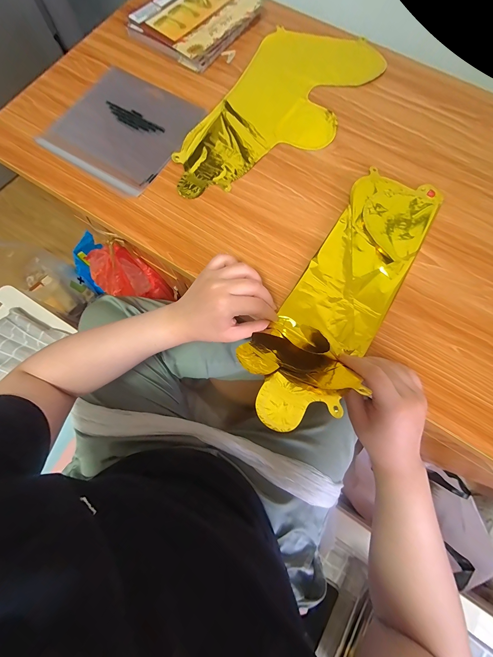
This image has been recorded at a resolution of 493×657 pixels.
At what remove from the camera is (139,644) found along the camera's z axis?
174mm

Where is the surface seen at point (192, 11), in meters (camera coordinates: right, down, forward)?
(-0.095, -0.554, 0.448)

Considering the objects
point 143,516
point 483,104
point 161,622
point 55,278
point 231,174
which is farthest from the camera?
point 55,278

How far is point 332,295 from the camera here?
34.2 centimetres

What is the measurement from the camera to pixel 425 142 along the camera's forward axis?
411mm

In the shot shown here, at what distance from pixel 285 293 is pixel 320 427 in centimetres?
30.2

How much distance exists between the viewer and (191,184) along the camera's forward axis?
0.388 meters

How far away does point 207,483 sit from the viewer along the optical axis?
383 mm

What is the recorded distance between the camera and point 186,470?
1.273 feet

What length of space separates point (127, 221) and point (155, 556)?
39.7 cm

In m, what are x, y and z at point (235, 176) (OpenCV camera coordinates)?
(-0.016, -0.230, 0.389)

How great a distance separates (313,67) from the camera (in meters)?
0.429

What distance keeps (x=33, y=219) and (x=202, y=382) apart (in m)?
1.128

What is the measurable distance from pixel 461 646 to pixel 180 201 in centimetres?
62.2

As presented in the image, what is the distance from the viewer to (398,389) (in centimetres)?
26.2

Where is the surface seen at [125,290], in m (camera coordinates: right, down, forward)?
(-0.275, -0.086, 0.583)

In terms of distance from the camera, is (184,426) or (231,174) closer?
(231,174)

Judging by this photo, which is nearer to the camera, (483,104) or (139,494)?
(139,494)

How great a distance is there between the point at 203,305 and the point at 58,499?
0.222 meters

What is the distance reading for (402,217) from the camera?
373 millimetres

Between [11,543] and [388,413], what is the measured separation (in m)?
0.325

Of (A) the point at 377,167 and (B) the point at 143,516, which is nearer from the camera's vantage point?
(B) the point at 143,516

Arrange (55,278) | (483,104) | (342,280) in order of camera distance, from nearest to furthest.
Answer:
(342,280) < (483,104) < (55,278)
